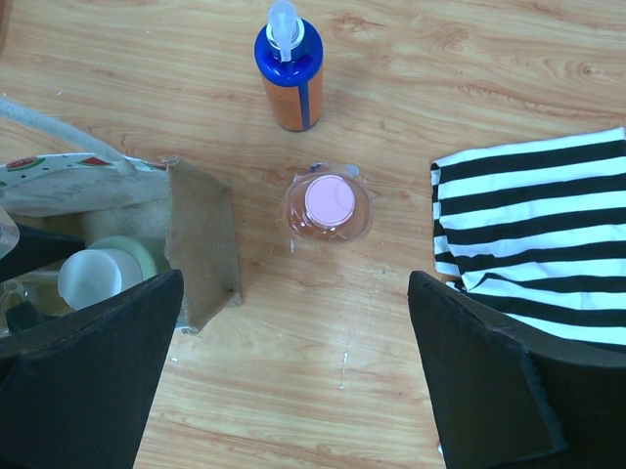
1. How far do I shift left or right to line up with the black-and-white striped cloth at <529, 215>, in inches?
Right 9.7 in.
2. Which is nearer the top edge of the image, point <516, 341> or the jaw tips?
The jaw tips.
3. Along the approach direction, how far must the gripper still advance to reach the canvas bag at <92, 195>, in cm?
18.7 cm.
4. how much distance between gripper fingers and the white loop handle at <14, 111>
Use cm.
18.6 cm.
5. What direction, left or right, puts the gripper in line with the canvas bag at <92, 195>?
Left.
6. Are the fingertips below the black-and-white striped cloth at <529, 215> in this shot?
Yes.
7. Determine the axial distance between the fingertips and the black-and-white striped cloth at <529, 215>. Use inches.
7.9 in.
